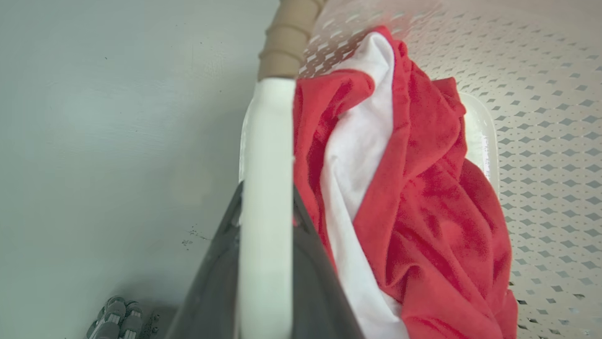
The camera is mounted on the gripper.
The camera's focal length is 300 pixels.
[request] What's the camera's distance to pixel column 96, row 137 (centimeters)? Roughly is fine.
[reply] approx. 30cm
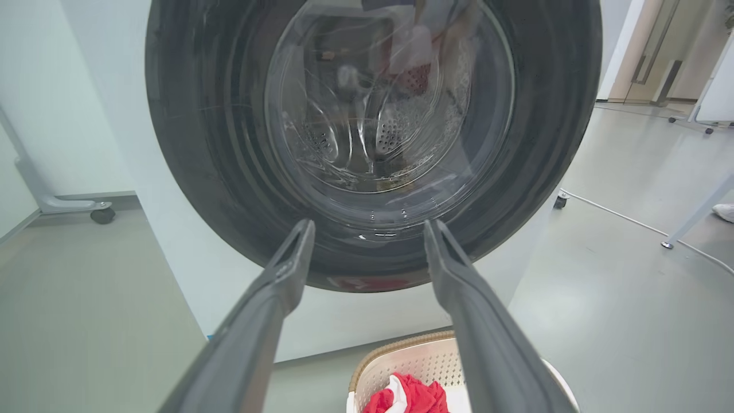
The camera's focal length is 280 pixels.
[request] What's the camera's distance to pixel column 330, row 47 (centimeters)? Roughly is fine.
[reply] approx. 30cm
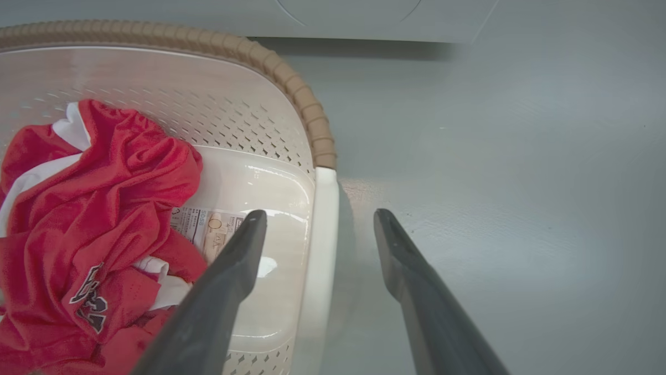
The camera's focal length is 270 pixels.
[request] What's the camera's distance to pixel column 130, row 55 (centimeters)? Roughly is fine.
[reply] approx. 17cm
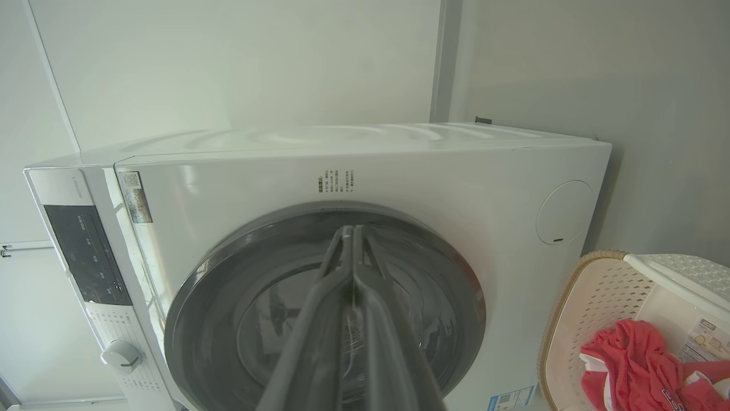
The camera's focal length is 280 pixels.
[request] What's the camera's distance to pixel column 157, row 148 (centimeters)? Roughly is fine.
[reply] approx. 41cm
